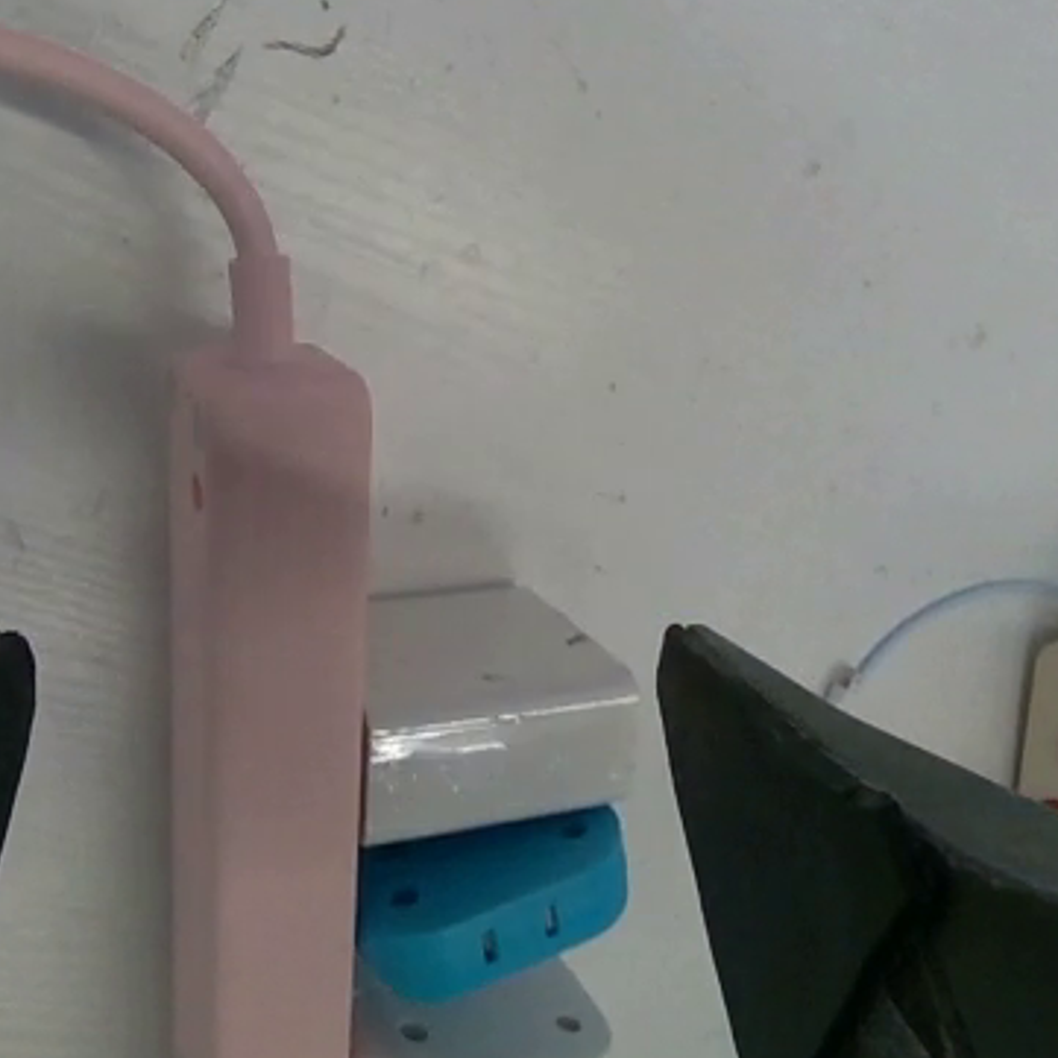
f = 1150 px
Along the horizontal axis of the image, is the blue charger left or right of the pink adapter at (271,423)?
right
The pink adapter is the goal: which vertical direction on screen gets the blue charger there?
up
